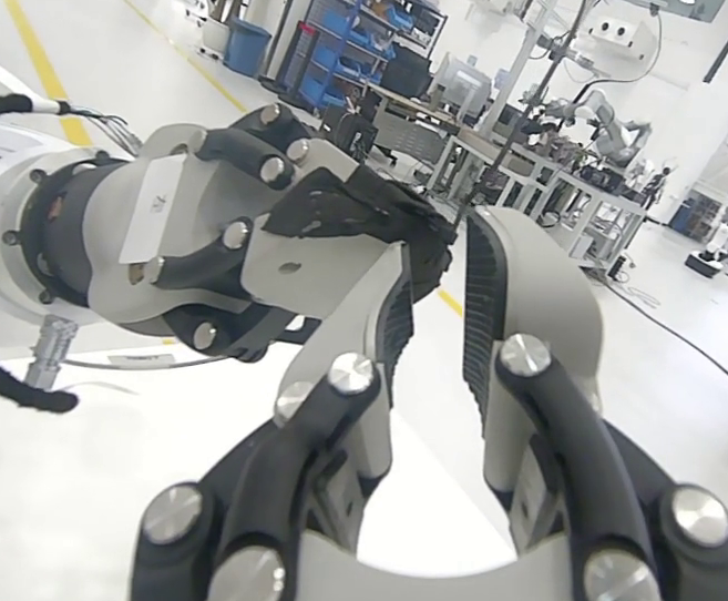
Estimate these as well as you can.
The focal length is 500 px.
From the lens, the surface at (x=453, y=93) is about 415 cm away.
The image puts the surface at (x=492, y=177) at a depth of 429 cm.
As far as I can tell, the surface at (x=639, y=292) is 433 cm from the camera.
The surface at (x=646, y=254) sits 543 cm from the camera.
